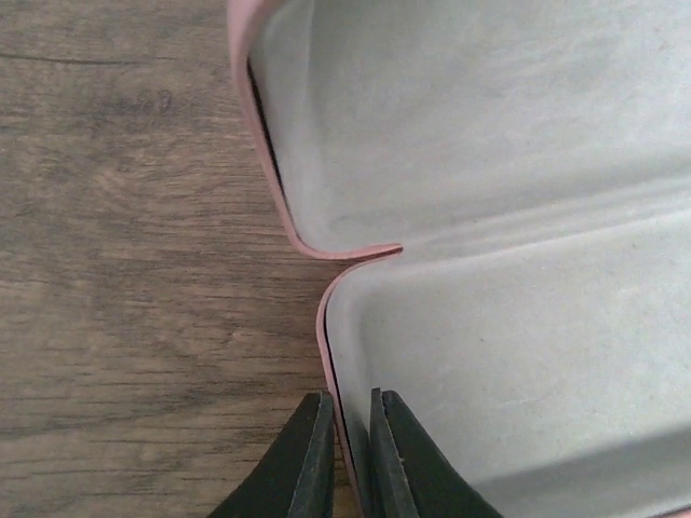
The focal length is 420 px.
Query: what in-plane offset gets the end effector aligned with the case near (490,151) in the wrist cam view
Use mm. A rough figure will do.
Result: right: 42; up: 48
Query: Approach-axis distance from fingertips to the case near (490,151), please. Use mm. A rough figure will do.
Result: 59
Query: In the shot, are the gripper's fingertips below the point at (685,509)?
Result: no
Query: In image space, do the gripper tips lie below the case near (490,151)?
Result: yes
